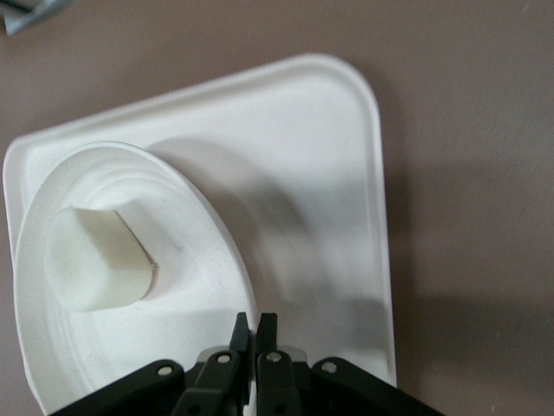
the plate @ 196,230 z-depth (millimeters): 200
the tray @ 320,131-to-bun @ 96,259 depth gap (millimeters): 30
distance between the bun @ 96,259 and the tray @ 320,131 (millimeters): 145
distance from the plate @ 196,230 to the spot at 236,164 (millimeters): 48
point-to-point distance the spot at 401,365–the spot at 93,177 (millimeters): 210
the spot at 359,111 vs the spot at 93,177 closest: spot at 359,111
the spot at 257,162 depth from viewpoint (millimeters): 178
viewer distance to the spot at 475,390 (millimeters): 141
